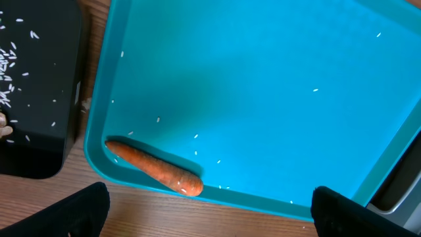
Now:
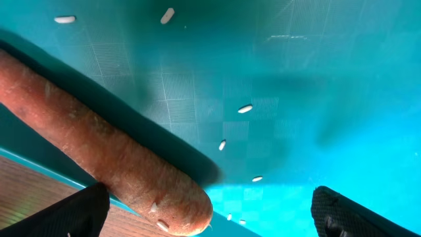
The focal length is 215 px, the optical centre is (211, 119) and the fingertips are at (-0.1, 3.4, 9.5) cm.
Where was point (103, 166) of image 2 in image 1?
[157, 171]
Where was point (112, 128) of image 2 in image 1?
[156, 158]
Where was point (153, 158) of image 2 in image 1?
[173, 166]
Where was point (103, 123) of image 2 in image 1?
[153, 157]
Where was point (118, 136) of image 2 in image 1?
[159, 161]
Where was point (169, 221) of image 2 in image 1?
[186, 187]
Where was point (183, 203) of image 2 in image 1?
[189, 180]
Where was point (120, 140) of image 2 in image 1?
[160, 162]
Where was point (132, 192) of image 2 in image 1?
[169, 179]
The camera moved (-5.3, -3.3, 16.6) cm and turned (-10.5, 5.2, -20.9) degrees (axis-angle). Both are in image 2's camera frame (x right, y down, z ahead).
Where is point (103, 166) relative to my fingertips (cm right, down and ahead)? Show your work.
Match in image 1: (157, 171)
Lens distortion: small
With the camera's turn undone = (157, 171) rotated by (10.5, -5.2, 20.9) degrees = (129, 106)
Parallax in y = 106 − 166 = -60 px
Pixels from centre = 106 − 119 = -13 px
Depth = (focal length × move down − pixels from centre × move ahead) / parallax = (215 × (-3.3) − (-13) × 16.6) / (-60) = (-709.5 − (-215.8)) / (-60) = -493.7 / (-60) = 8.2 cm
Right of the camera = (x − centre x) × depth / focal length = (103 − 211) × 8.2 / 215 = -4.1 cm
Down from the camera = (y − centre y) × depth / focal length = (166 − 119) × 8.2 / 215 = 1.8 cm
From the fingertips = (right, down, depth) − fingertips = (-4.1, 1.8, 8.2) − (-0.1, 3.4, 9.5) = (-4.0, -1.6, -1.3) cm
Would the fingertips close on that exact spot? no
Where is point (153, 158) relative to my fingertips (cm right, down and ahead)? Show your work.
Match in image 1: (173, 166)
Lens distortion: small
With the camera's turn undone = (173, 166) rotated by (10.5, -5.2, 20.9) degrees = (146, 107)
Parallax in y = 107 − 158 = -51 px
Pixels from centre = 107 − 119 = -12 px
Depth = (focal length × move down − pixels from centre × move ahead) / parallax = (215 × (-3.3) − (-12) × 16.6) / (-51) = (-709.5 − (-199.2)) / (-51) = -510.3 / (-51) = 10.0 cm
Right of the camera = (x − centre x) × depth / focal length = (153 − 211) × 10.0 / 215 = -2.7 cm
Down from the camera = (y − centre y) × depth / focal length = (158 − 119) × 10.0 / 215 = 1.8 cm
From the fingertips = (right, down, depth) − fingertips = (-2.7, 1.8, 10.0) − (-0.1, 3.4, 9.5) = (-2.6, -1.6, 0.5) cm
Would the fingertips close on that exact spot? maybe
